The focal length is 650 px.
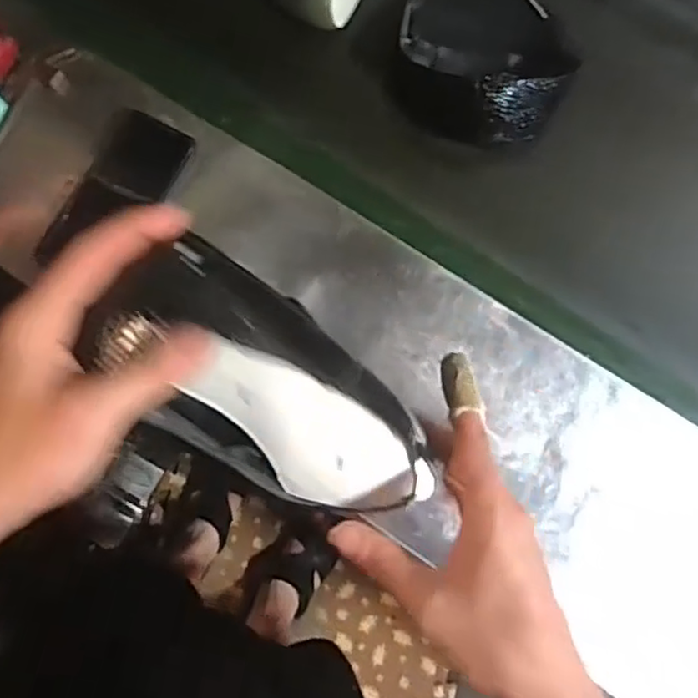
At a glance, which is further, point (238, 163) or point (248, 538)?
point (248, 538)

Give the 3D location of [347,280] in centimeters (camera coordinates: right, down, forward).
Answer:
(-0.3, -6.8, 61.2)

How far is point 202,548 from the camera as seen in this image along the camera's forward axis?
1.253 metres

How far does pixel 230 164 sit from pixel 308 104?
138 mm

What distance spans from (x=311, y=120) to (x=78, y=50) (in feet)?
0.828

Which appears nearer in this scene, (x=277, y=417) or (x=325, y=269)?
(x=277, y=417)

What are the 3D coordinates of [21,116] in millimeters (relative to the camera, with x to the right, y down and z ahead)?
(-312, -220, 562)

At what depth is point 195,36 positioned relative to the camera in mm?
633

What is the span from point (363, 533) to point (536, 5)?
0.593 metres

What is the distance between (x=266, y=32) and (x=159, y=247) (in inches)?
18.39

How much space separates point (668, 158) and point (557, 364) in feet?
1.488

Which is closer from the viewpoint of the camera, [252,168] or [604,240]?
[252,168]

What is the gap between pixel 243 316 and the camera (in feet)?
1.042

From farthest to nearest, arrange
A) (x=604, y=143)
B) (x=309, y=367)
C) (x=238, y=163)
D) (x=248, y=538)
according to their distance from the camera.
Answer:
(x=248, y=538) → (x=604, y=143) → (x=238, y=163) → (x=309, y=367)

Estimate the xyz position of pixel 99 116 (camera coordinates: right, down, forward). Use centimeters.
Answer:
(-25.1, -23.4, 60.2)

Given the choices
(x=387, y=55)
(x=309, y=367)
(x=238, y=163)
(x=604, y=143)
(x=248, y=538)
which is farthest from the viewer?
(x=248, y=538)

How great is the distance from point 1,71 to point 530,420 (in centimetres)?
58.8

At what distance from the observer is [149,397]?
11.14 inches

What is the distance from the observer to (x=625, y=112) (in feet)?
2.884

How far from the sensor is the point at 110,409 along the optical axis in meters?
0.271

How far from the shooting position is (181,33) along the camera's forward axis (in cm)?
62.8

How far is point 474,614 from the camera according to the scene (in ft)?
1.186

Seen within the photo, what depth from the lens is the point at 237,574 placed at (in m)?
1.338
